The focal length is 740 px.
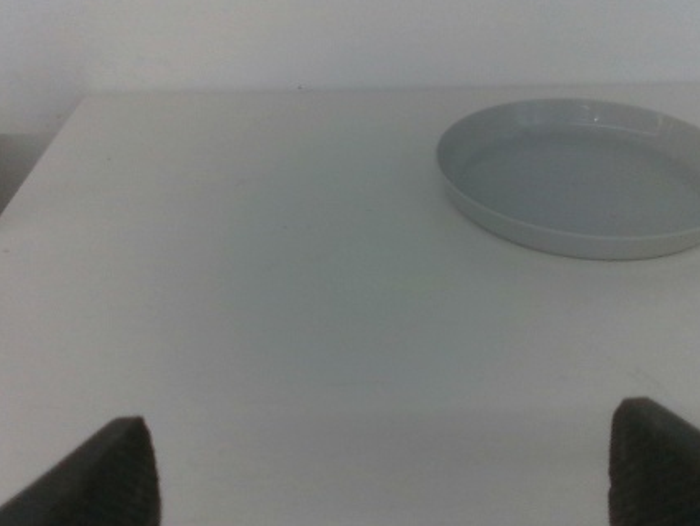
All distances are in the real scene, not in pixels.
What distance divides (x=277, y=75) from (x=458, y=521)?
44.3cm

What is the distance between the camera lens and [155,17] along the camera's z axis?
1.954 feet

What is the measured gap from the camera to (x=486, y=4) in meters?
0.58

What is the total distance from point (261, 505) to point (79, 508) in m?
0.20

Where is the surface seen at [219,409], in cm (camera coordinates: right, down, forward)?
(-5.5, 6.3, 31.9)

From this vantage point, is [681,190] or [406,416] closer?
[406,416]

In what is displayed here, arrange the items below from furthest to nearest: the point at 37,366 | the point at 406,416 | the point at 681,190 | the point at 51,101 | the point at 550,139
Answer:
the point at 51,101 > the point at 550,139 > the point at 681,190 > the point at 37,366 > the point at 406,416

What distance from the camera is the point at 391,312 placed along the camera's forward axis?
37.1 cm

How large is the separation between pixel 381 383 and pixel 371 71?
35.6 centimetres

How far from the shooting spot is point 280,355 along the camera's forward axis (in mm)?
348

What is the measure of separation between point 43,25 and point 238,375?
40.4cm

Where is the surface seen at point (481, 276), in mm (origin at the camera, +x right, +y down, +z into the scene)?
(70, 7, 395)

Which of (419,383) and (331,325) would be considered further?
(331,325)

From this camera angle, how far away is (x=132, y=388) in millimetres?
333

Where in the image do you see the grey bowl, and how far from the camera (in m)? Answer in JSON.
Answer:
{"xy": [592, 175], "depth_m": 0.485}

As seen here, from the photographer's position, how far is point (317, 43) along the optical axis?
1.985 feet

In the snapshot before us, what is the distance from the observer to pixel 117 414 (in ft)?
1.05

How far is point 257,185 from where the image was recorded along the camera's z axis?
0.49 meters
